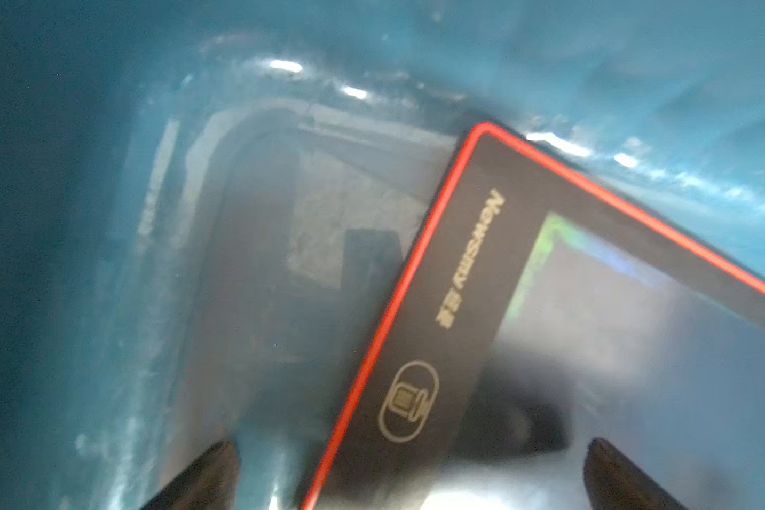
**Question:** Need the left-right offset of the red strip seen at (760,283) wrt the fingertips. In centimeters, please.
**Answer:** Probably 12 centimeters right.

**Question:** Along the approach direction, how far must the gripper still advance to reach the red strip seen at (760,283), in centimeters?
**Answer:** 5 centimeters forward.

